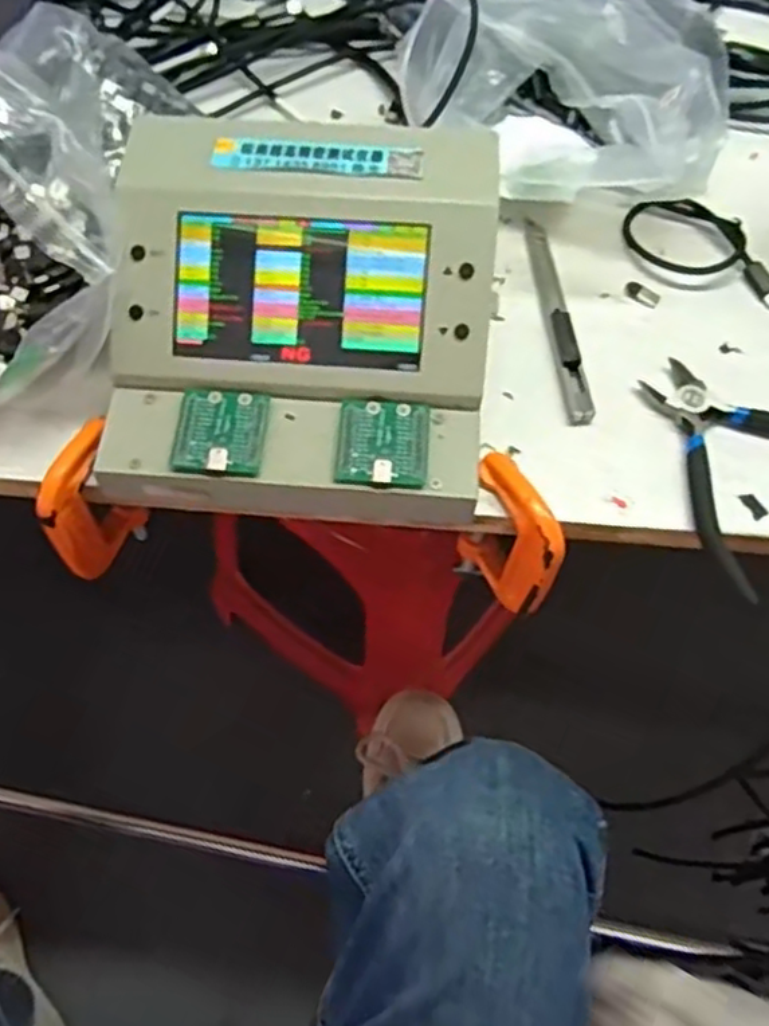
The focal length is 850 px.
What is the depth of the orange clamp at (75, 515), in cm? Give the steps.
Edge pixels: (102, 417), (83, 579)
True size parallel to the image plane ≈ 7.9 cm
Size in the image = √((102 - 83)² + (579 - 417)²) = 163 px
Depth = focal length · true size / size in the image = 850 · 7.9 / 163 = 41.2 cm
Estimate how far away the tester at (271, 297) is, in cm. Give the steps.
Edge pixels: (294, 122), (294, 518)
True size parallel to the image plane ≈ 17.9 cm
Size in the image = 518 - 122 = 396 px
Depth = focal length · true size / size in the image = 850 · 17.9 / 396 = 38.4 cm
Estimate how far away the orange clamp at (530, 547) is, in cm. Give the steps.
Edge pixels: (478, 463), (559, 569)
True size parallel to the image plane ≈ 6.4 cm
Size in the image = √((559 - 478)² + (569 - 463)²) = 133 px
Depth = focal length · true size / size in the image = 850 · 6.4 / 133 = 40.9 cm
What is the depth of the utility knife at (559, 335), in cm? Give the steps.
Edge pixels: (532, 220), (584, 425)
True size parallel to the image plane ≈ 10.6 cm
Size in the image = √((584 - 532)² + (425 - 220)²) = 211 px
Depth = focal length · true size / size in the image = 850 · 10.6 / 211 = 42.7 cm
